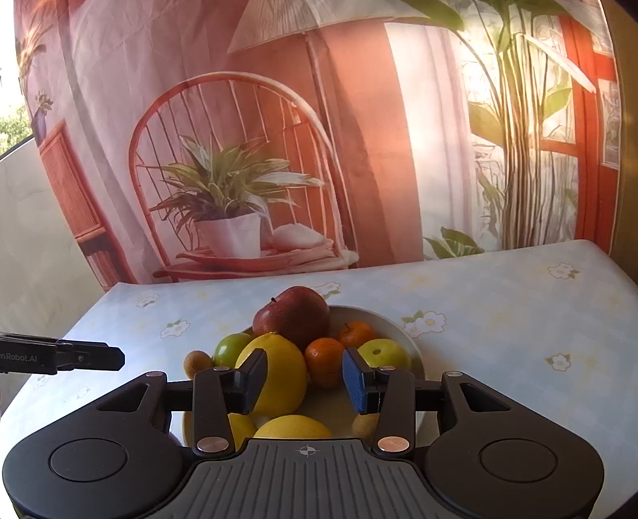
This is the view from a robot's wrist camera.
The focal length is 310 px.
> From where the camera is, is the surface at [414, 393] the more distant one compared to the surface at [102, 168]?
no
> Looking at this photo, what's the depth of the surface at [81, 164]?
508 mm
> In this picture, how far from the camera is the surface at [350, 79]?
367 mm
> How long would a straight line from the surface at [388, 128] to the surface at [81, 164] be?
633 mm
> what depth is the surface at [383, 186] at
447 mm
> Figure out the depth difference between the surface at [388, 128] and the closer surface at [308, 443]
342 mm
